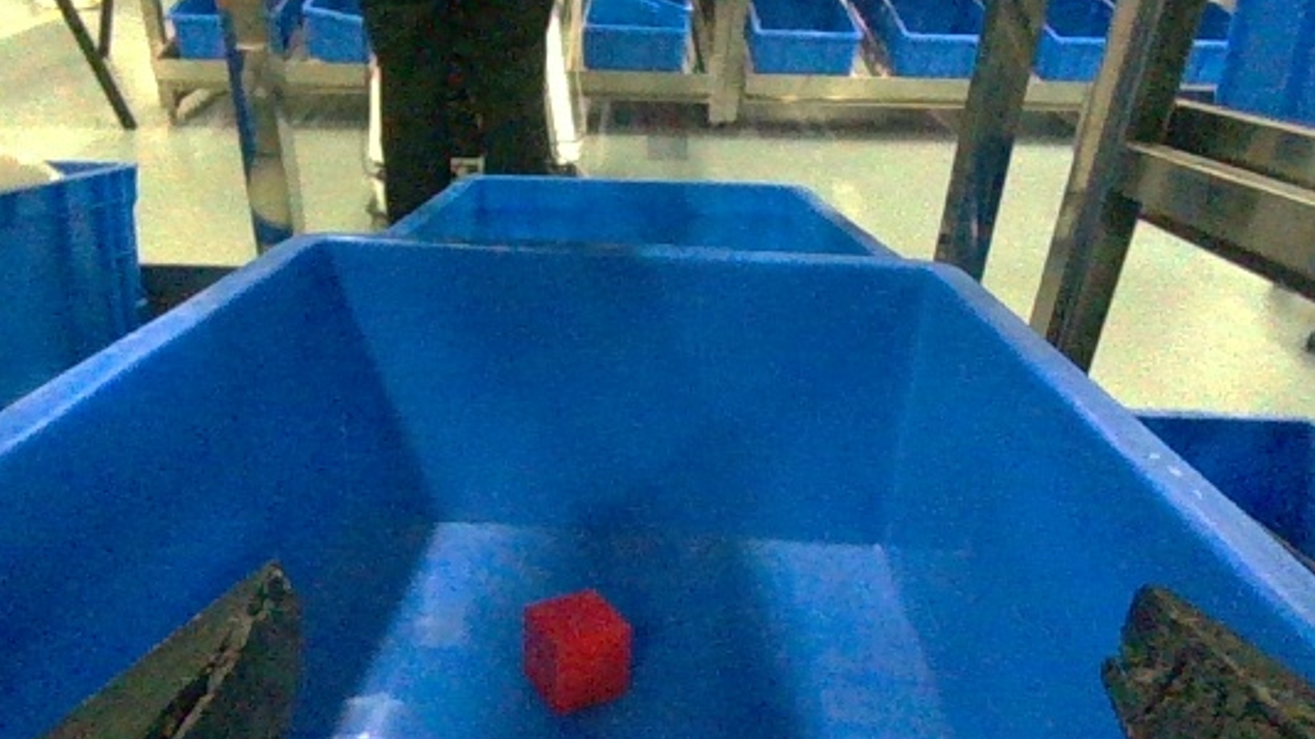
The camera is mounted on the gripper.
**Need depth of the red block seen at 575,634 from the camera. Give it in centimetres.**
Roughly 42.9 centimetres.

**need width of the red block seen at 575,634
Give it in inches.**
Roughly 2.0 inches.

